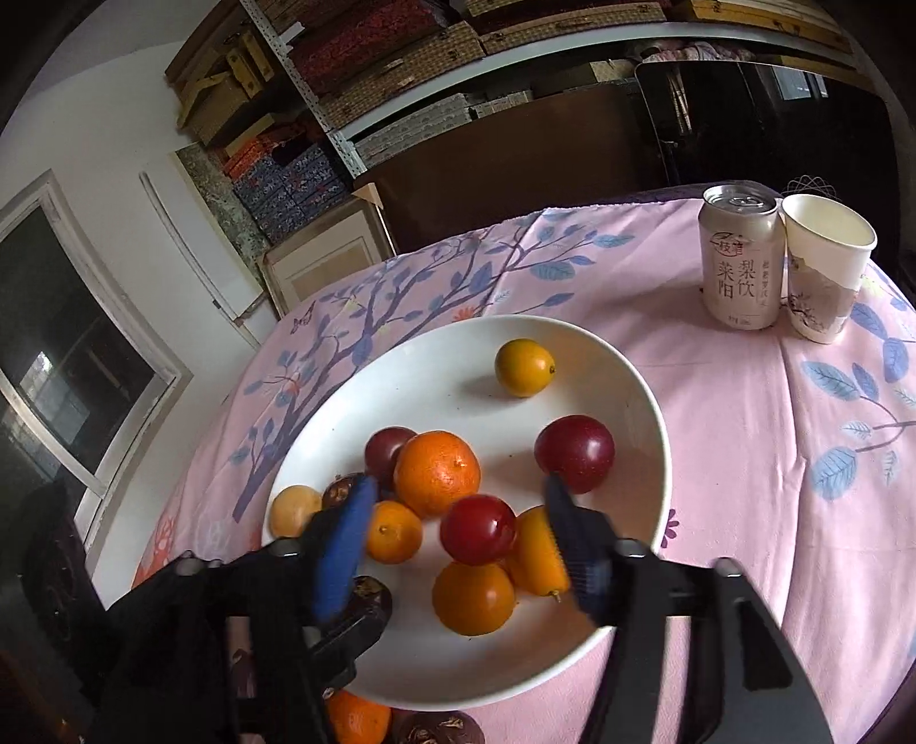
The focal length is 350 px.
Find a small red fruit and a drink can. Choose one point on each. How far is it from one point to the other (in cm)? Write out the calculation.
Small red fruit: at (478, 530), depth ≈ 12.0 cm
Drink can: at (742, 269), depth ≈ 15.7 cm
Gap in the image plane ≈ 21.0 cm
Depth gap = 15.7 - 12.0 = 3.7 cm
Straight-line distance = √(gap in the image plane² + depth gap²) = √(21.0² + 3.7²) = 21.3 cm
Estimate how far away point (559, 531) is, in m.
0.083
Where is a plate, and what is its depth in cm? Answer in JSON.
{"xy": [647, 401], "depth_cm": 15.7}
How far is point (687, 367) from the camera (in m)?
0.193
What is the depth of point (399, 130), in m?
0.878
